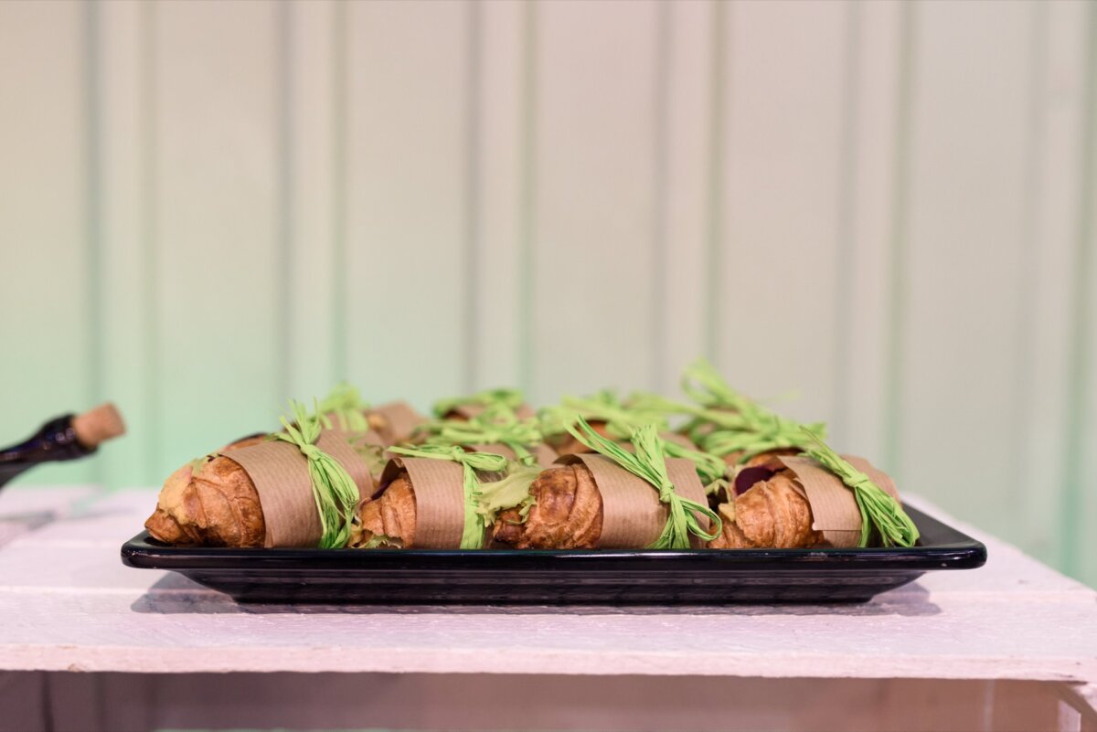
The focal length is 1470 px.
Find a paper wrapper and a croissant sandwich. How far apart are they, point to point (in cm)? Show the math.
Paper wrapper: pixel (637, 500), depth ≈ 62.2 cm
Croissant sandwich: pixel (268, 490), depth ≈ 61.3 cm
Offset across the image ≈ 15.5 cm
Depth offset = 62.2 - 61.3 = 0.9 cm
Distance = √(offset across the image² + depth offset²) = √(15.5² + 0.9²) = 15.5 cm
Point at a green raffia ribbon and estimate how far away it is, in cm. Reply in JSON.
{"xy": [657, 479], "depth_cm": 63.1}
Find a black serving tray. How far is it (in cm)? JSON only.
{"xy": [563, 573], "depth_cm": 60.6}
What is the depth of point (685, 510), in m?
0.628
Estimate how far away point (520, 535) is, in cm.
62.3
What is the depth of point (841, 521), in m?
0.626
